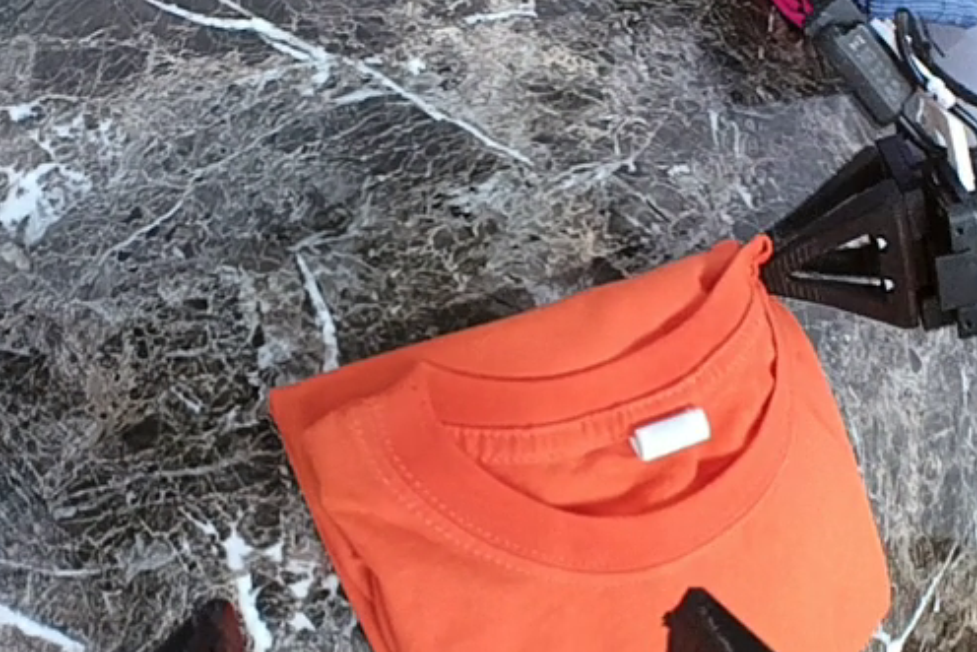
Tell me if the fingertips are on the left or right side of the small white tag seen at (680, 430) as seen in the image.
left
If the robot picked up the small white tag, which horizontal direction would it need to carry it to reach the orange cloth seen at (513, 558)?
left
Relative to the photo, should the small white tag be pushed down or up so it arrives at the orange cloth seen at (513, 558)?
down
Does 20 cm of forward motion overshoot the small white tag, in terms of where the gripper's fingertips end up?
yes
